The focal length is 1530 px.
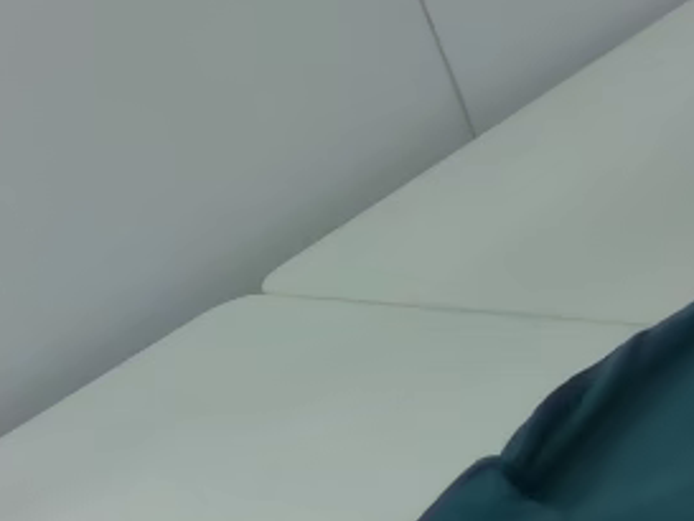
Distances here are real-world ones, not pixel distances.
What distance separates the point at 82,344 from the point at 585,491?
47.7 centimetres

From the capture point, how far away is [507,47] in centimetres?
107.7

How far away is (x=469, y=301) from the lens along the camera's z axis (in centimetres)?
75.4

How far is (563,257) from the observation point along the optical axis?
757 millimetres

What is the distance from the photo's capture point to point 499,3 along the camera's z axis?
1069 mm

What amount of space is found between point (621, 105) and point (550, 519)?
0.51m

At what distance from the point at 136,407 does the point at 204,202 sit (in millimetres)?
193

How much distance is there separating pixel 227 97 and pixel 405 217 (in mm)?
138

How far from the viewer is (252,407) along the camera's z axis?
73.7 centimetres

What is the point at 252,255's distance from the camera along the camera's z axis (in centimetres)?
98.7

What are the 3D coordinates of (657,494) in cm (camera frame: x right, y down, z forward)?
(9.9, 7.5, 50.2)

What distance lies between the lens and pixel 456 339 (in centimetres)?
71.4

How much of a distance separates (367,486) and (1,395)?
0.37m

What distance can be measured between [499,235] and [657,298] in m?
0.17

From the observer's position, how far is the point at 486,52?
106.8cm

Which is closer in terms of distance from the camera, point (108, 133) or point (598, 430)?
point (598, 430)

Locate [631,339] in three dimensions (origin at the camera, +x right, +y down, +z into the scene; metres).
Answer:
(0.108, 0.030, 0.590)

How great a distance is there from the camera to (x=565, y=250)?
76.3 cm

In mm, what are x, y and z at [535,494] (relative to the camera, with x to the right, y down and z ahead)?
(63, 79, 522)
